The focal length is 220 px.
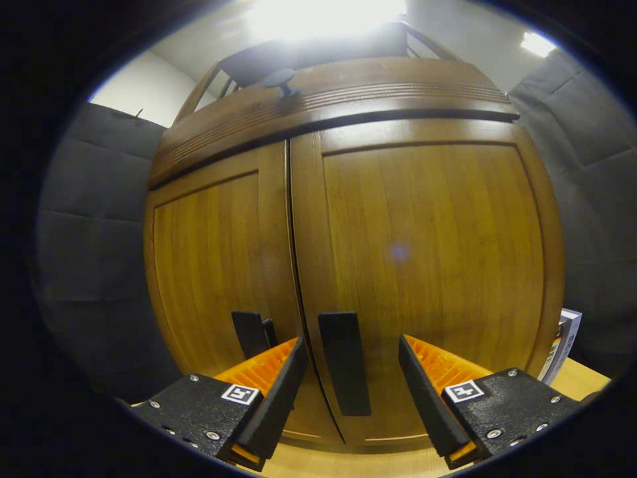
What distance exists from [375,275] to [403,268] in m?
0.025

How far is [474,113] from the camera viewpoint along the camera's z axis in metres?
0.145

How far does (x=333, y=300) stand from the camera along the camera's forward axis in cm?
18.0

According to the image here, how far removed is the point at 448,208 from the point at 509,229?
6.8cm

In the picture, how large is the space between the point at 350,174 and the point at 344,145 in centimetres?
3.6

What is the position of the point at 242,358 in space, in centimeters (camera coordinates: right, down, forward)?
(-9.8, 16.0, 20.7)

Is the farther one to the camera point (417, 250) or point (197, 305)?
point (197, 305)

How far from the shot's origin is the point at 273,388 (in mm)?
81

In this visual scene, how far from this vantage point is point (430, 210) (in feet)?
0.529

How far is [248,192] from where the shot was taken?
8.31 inches

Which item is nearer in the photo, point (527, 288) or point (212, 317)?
point (527, 288)

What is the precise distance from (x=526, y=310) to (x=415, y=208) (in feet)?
0.559

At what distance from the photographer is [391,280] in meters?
0.168

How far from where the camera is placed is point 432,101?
0.157m

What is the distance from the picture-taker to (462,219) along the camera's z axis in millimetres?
152

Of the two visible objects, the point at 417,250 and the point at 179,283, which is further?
the point at 179,283

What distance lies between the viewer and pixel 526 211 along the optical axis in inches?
5.12

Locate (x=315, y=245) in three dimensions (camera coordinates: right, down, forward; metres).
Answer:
(-0.003, 0.007, 0.188)

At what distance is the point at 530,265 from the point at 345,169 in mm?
213

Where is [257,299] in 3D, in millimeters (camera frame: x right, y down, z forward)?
(-63, 68, 202)

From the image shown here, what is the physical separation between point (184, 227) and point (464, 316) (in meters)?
0.329
